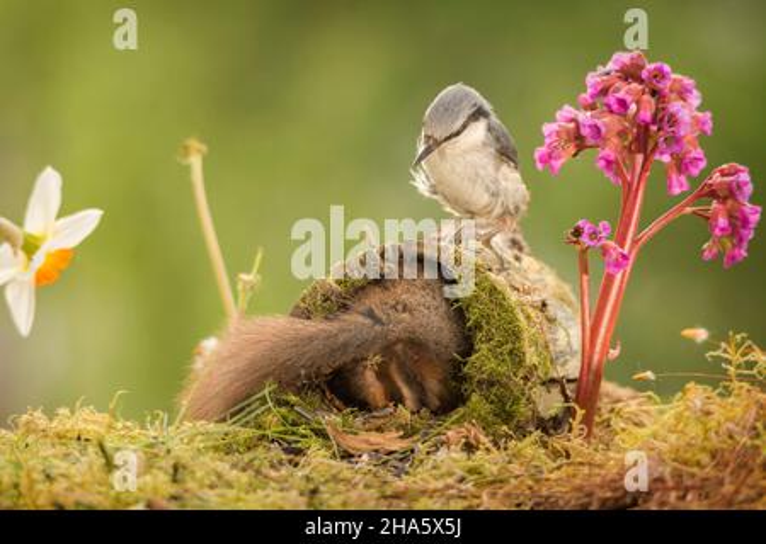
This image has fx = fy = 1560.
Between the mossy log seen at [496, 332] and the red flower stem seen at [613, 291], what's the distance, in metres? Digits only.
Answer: 0.077
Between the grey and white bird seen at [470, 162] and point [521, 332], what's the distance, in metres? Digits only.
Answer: 0.194
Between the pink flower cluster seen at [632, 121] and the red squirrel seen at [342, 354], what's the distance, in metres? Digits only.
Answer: 0.219
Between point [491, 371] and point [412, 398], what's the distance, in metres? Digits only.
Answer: 0.059
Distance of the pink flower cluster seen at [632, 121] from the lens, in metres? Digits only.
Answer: 0.921
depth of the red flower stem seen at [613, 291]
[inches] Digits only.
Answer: 37.7
